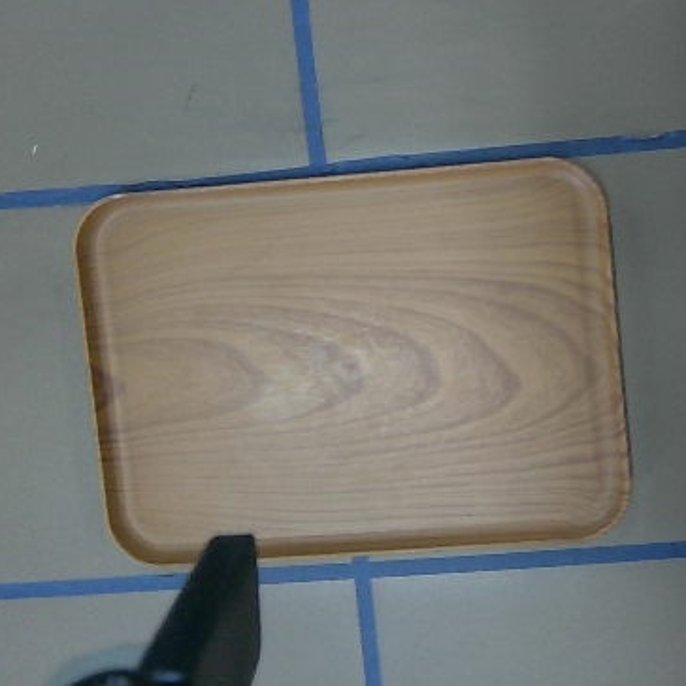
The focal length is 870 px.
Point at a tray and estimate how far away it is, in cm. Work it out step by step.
Position in the image: (362, 360)
Edge pixels: (94, 388), (618, 343)
Apparent span = √((618 - 94)² + (388 - 343)²) = 526 px
Actual span ≈ 31.1 cm
Distance from the camera = focal length · actual span / apparent span = 870 · 31.1 / 526 = 51.4 cm
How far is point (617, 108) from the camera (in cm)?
50.1
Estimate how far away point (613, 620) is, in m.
0.522
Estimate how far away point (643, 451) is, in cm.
51.3
